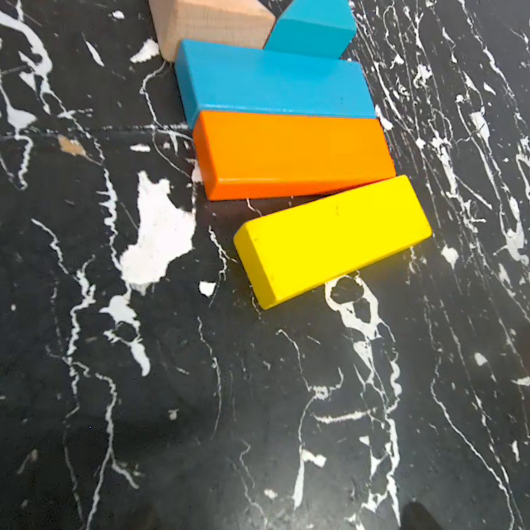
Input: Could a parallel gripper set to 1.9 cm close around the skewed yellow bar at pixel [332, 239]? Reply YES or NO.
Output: NO
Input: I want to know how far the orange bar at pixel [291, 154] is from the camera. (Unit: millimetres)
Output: 168 mm
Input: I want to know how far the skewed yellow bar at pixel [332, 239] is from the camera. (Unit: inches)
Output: 6.5 in
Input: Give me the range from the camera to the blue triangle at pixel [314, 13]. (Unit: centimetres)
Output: 17.3 cm
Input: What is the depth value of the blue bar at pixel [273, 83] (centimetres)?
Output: 17.3 cm
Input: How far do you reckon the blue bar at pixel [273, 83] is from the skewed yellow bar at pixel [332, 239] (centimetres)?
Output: 6.7 cm
